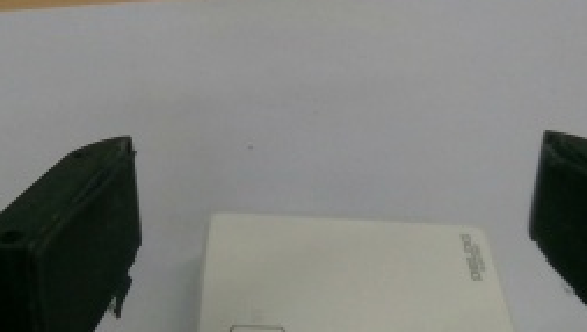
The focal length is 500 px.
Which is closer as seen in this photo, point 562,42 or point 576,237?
point 576,237

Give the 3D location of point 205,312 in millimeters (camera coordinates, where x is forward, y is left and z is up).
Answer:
(131, 23, -37)

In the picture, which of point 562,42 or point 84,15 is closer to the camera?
point 84,15

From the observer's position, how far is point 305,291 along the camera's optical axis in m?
0.138

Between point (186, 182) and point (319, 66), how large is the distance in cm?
8.7

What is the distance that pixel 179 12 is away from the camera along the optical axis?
242mm

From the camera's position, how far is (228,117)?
204 millimetres

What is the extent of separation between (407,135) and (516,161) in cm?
4.6

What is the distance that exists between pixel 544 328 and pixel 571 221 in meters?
0.093

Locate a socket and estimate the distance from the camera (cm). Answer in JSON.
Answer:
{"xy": [360, 330], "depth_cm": 13.3}

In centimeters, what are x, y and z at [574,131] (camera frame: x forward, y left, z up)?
(22.7, -12.6, 1.6)

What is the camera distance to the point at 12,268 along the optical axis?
64 millimetres

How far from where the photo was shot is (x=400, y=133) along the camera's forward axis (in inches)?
8.32

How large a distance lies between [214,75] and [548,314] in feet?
0.510

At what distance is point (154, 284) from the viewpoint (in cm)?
15.8

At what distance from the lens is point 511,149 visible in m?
0.214

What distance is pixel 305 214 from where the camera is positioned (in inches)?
7.13

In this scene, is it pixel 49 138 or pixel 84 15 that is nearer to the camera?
pixel 49 138
